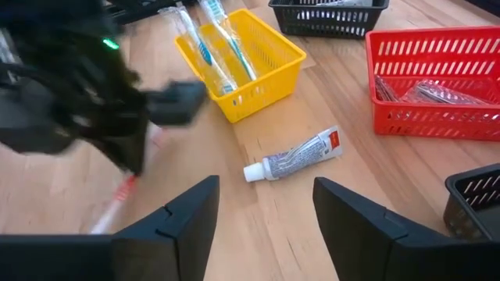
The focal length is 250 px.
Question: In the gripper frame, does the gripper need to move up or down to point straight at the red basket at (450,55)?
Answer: In the gripper's own frame, pointing straight at the red basket at (450,55) requires the gripper to move up.

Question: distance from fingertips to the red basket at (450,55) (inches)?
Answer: Close to 11.4 in.

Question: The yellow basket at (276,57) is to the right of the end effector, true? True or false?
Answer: True

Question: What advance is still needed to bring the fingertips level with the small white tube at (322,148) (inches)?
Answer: Still 5.1 in.

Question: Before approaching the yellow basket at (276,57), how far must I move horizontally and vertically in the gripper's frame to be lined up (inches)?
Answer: Move the gripper 1.0 in right and 1.7 in up.

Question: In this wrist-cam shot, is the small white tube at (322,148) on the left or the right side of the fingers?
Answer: For the small white tube at (322,148), it's right.

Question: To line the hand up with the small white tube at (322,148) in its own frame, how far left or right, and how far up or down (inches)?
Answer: Shift 2.4 in right and 1.4 in down.

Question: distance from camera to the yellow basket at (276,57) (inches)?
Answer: That's 12.8 in.

